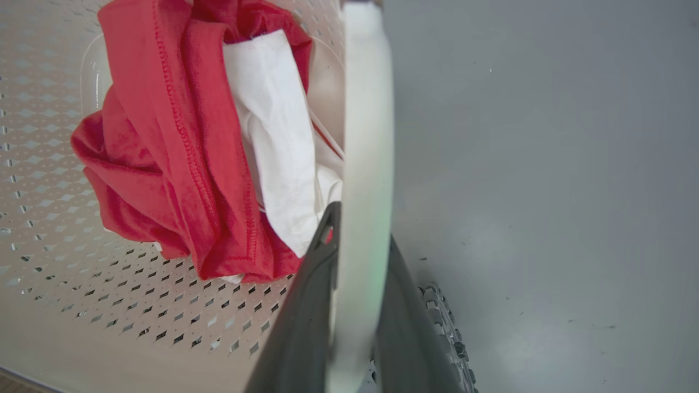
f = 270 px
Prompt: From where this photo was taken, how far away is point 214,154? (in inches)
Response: 6.6

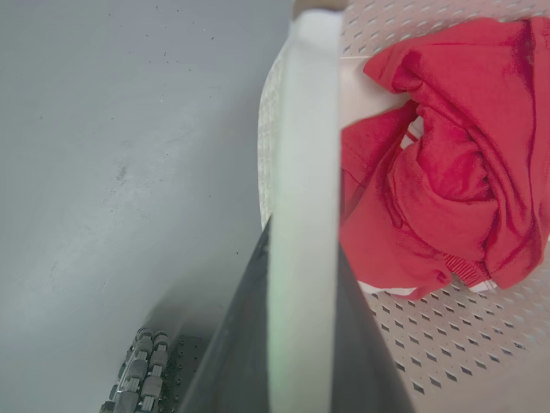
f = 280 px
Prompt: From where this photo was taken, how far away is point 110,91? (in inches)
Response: 9.8

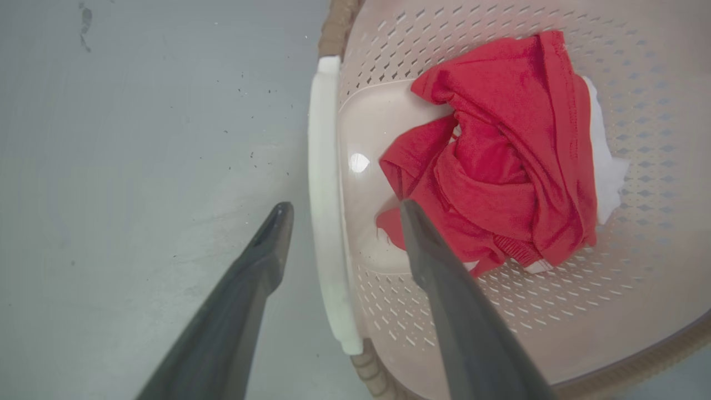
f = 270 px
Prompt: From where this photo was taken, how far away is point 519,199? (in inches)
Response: 9.2

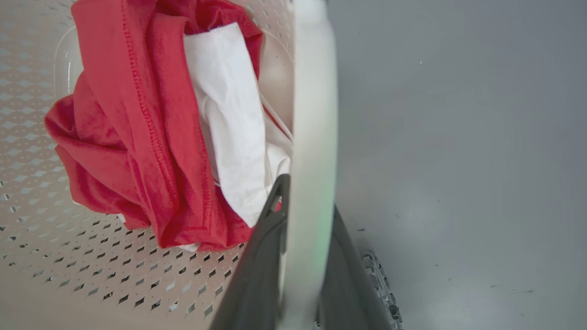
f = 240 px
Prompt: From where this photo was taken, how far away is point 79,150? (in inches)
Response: 7.1

